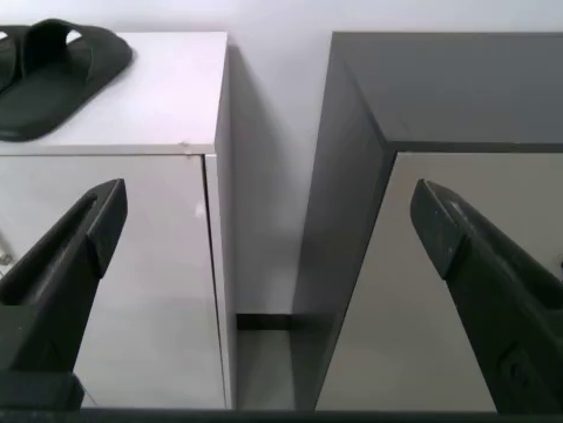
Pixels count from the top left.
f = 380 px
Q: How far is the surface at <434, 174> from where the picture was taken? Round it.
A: 38 cm
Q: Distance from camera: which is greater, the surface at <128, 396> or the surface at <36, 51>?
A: the surface at <128, 396>
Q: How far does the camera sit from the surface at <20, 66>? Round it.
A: 39 cm
